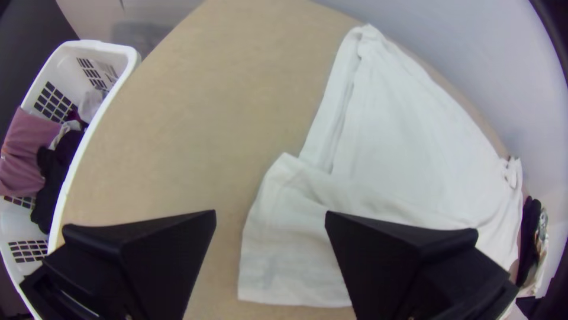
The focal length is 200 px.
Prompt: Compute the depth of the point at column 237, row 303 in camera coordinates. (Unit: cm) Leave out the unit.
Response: 14.8

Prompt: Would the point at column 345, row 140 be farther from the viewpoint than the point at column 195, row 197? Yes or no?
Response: yes

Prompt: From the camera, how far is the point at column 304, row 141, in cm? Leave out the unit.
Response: 19.3

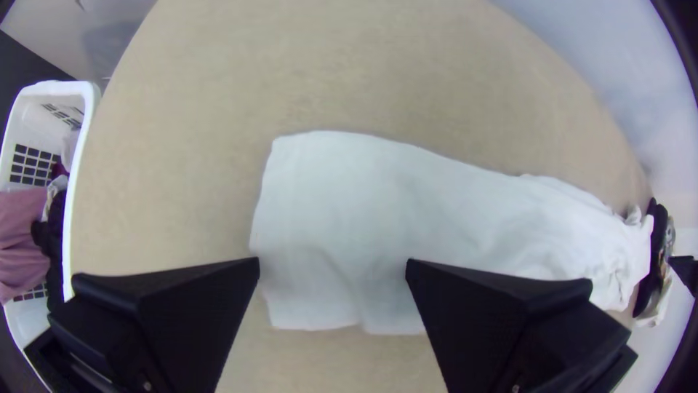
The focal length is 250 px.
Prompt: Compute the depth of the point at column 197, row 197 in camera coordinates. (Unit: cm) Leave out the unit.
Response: 14.8

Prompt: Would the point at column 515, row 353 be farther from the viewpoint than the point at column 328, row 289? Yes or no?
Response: no

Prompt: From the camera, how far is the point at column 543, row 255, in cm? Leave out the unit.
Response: 14.3

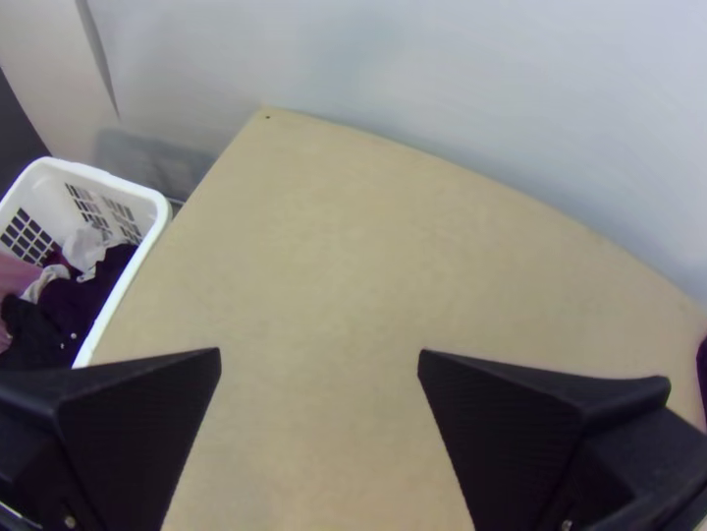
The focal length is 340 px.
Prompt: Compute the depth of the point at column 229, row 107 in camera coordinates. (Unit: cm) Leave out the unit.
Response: 51.8

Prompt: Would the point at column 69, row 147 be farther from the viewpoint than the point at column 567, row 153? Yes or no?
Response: yes

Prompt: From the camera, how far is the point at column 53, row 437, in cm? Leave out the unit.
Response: 3.1

